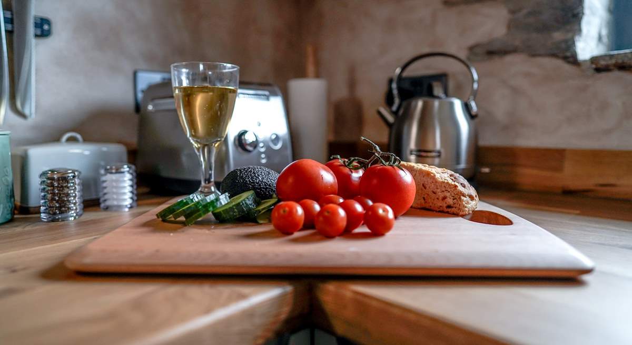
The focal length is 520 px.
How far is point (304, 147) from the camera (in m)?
1.140
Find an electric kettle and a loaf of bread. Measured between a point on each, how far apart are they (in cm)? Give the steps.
Electric kettle: pixel (433, 124), depth ~ 91.7 cm
Loaf of bread: pixel (442, 189), depth ~ 68.8 cm
Offset across the image ~ 11.4 cm
Depth offset = 91.7 - 68.8 = 22.9 cm
Total distance = sqrt(offset across the image**2 + depth offset**2) = sqrt(11.4**2 + 22.9**2) = 25.6 cm
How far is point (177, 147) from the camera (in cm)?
86.1
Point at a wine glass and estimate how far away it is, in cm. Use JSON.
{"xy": [205, 108], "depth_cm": 70.8}
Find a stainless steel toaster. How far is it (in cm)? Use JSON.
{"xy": [233, 153], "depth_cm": 83.5}
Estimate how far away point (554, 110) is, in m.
0.927
